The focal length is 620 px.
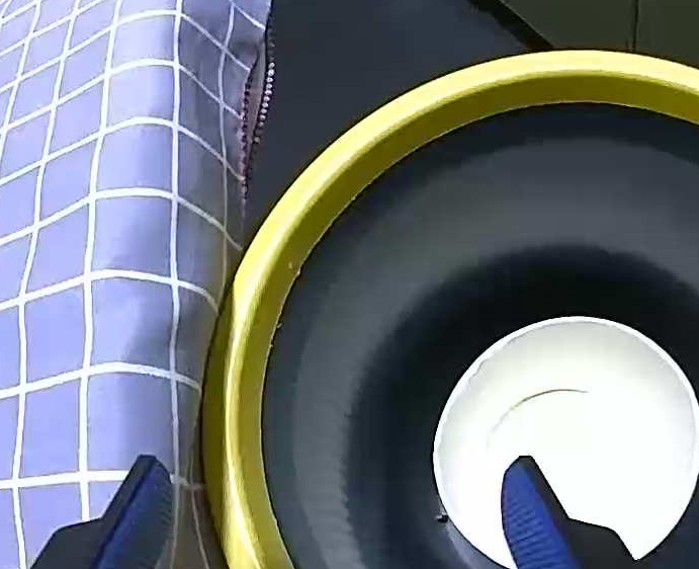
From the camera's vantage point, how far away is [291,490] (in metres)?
0.19

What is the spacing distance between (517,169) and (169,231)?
0.422 feet

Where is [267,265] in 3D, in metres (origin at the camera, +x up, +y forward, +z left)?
(0.006, 0.201, 0.026)

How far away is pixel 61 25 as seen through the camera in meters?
0.23

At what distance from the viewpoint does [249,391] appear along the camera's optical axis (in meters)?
0.19

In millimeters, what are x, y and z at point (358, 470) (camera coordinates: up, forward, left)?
(-74, 243, -4)

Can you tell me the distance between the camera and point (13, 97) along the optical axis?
0.718 feet

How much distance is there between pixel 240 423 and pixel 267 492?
2.2 centimetres

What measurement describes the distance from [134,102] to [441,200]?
0.12 m

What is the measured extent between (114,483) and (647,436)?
9.90 inches

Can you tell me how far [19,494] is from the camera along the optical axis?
0.467 feet

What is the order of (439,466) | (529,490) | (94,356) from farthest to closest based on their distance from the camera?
(439,466) > (94,356) > (529,490)

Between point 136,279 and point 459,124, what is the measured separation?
12.3cm

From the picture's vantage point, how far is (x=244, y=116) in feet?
0.77

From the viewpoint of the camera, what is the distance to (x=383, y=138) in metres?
0.21

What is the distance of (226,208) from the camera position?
0.670 feet

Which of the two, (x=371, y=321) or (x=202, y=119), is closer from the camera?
(x=202, y=119)

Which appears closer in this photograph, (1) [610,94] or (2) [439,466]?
(1) [610,94]

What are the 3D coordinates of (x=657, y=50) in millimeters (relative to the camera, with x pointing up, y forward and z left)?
(285, 647, -370)

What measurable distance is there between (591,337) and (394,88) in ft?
2.78

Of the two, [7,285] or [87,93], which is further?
[87,93]

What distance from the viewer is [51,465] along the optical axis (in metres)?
0.14

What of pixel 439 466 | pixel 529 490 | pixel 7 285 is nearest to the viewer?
pixel 529 490
